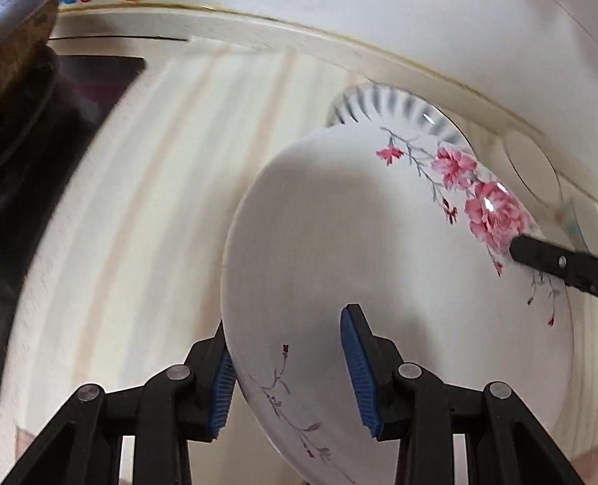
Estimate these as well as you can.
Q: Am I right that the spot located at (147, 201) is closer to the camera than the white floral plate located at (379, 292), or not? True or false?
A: false
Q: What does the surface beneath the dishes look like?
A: The dishes are on a pale cream surface with soft light-brown stripes.
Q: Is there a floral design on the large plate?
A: Yes, the large plate is decorated with flowers.
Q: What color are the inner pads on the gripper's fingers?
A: The inner pads are blue.
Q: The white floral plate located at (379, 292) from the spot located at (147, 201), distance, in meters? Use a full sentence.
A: A straight line from the white floral plate located at (379, 292) to the spot located at (147, 201) would be 0.192 meters long.
